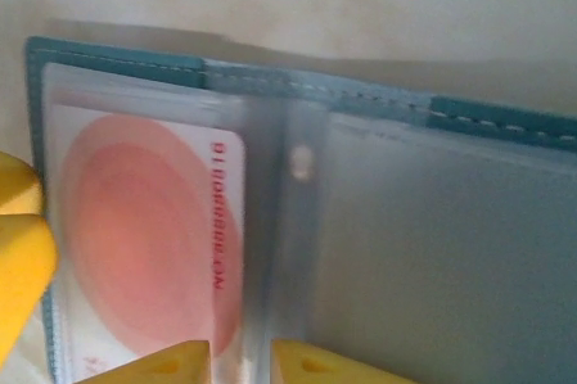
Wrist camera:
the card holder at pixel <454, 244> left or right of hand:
Right
